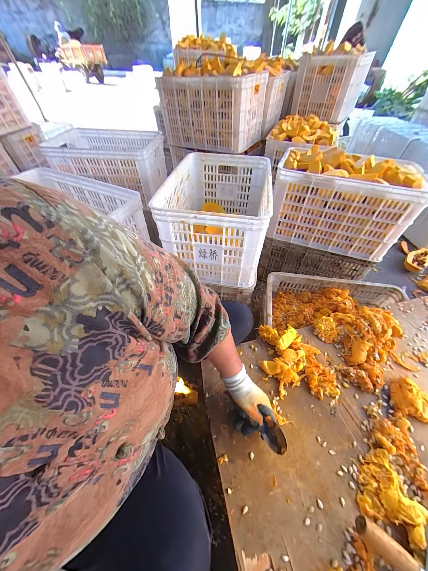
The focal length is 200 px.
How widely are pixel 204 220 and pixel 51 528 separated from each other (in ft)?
1.896

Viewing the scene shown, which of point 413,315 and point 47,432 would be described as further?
point 413,315

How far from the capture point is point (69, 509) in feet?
0.591

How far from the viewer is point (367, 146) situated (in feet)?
5.563

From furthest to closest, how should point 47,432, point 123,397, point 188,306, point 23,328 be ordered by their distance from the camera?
point 188,306 → point 123,397 → point 47,432 → point 23,328

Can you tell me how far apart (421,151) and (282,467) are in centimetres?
185.5

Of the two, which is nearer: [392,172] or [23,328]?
[23,328]

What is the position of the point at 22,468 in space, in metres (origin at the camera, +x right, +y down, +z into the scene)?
(-0.140, 0.135, 0.138)

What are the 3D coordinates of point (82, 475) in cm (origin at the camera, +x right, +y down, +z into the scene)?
(-12.0, 17.4, 17.1)

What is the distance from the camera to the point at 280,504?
1.163ft

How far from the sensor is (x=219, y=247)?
0.629 meters

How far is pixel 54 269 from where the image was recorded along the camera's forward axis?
133 millimetres

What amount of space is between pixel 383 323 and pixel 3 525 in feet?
2.506

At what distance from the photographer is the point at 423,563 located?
0.980ft

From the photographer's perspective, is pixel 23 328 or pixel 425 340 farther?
pixel 425 340

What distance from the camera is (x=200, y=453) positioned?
62.6 centimetres

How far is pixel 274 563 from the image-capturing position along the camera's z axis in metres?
0.308

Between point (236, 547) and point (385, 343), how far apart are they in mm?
569

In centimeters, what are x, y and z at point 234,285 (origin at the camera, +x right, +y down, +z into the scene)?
(7.5, 0.3, 74.0)

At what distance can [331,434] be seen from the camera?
16.75 inches

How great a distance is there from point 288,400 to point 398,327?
399mm

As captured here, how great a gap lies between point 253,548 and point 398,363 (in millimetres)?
543

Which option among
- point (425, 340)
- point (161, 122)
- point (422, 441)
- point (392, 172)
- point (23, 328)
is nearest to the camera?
point (23, 328)
